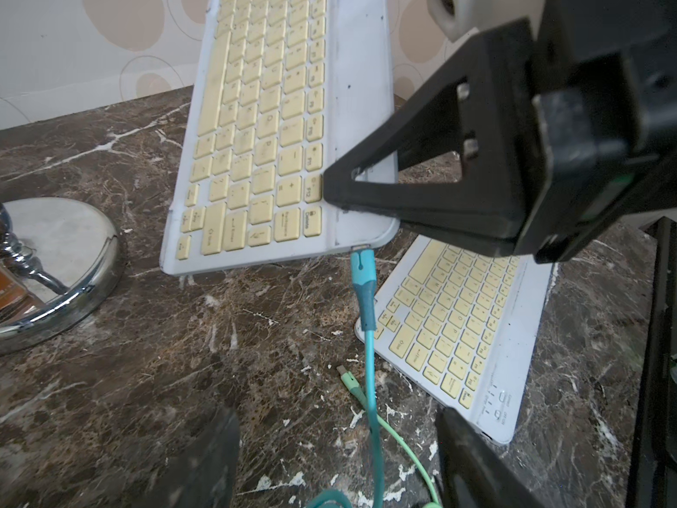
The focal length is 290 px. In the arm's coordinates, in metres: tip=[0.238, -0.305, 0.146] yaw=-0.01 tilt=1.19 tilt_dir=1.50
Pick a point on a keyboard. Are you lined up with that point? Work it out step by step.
Keyboard: at (292, 94)
Spot straight below the gripper: (305, 479)
Error right in the image ≈ -0.031 m
Error up in the image ≈ 0.151 m
Image right, in the arm's axes = (cos(yaw), sin(yaw)) = (cos(-0.01), sin(-0.01)) = (1.000, -0.010)
Image up, in the arm's axes = (-sin(yaw), cos(yaw)) = (0.010, 1.000)
Move = error right · image right + error up · image up = -0.031 · (1.000, -0.010) + 0.151 · (0.010, 1.000) = (-0.029, 0.151) m
Goal = tip + move = (0.238, -0.305) + (-0.029, 0.151) = (0.209, -0.154) m
Distance to move = √((-0.029)² + 0.151²) = 0.154 m
Lined up (within 0.02 m)? 0.154 ≥ 0.02, so no
